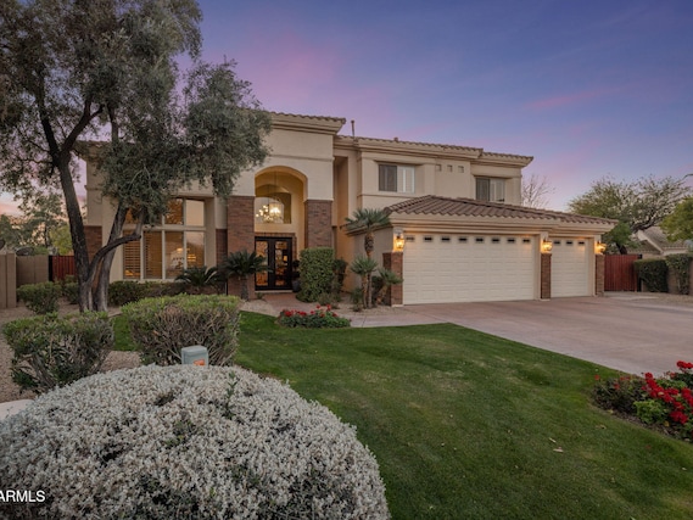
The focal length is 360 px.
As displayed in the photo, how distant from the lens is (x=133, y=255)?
45.9 feet

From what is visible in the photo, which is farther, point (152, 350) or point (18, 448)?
point (152, 350)

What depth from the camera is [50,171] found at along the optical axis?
35.2 feet

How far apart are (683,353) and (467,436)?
593cm

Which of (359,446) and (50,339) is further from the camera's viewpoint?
(50,339)

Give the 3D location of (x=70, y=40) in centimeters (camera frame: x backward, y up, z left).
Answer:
(-856, 517, 652)

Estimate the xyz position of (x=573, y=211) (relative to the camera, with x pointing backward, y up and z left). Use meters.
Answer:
(-34.23, 4.61, -21.50)

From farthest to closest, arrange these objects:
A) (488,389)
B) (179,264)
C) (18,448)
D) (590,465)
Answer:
(179,264) → (488,389) → (590,465) → (18,448)

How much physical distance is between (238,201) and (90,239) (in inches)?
215

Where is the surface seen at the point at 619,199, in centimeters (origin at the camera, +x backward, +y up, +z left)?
(-3156, 531, -2387)

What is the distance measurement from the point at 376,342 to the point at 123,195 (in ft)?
22.6

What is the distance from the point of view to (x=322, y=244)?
1540 cm

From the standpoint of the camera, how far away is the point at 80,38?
28.1 ft

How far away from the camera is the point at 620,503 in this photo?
9.41 feet

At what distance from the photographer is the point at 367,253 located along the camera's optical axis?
44.2 feet

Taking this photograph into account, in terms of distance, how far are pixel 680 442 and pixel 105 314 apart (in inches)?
262

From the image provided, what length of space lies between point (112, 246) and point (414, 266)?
371 inches

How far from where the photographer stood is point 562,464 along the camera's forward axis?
3.33 m

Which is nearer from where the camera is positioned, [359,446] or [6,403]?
[359,446]

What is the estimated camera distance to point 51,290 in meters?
10.4

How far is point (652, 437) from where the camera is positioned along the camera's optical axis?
3859 millimetres

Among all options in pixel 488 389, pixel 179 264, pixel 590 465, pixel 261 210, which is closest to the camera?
pixel 590 465

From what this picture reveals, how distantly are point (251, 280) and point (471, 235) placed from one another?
8.69 meters
